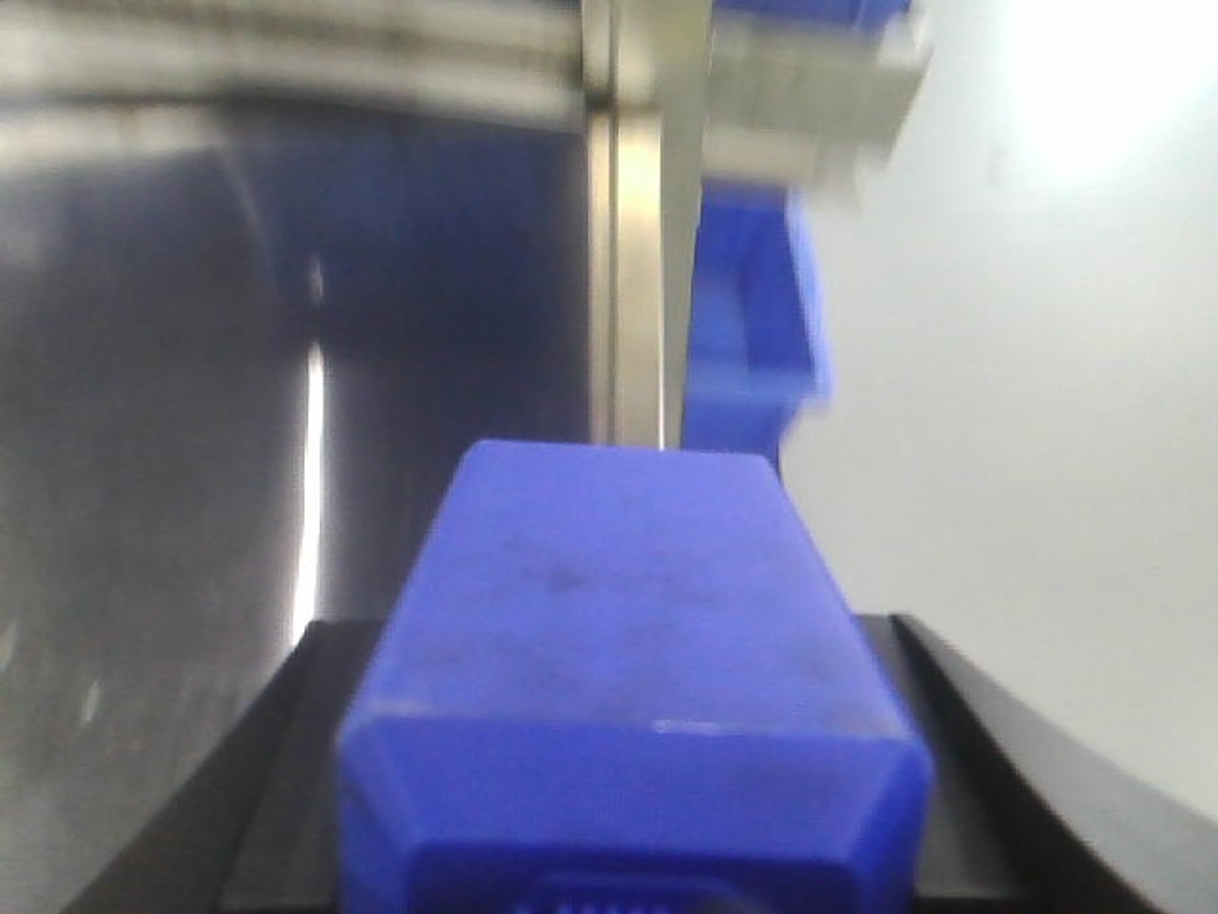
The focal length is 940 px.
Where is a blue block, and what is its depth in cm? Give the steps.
Location: (628, 705)
Edge pixels: (366, 677), (884, 677)
Apparent span = 884 - 366 = 518 px
Real span ~ 4.1 cm
Depth = focal length * real span / apparent span = 940 * 4.1 / 518 = 7.4 cm
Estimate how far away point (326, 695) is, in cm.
9.4
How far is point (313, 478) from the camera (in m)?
0.36
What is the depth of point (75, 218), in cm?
45.0
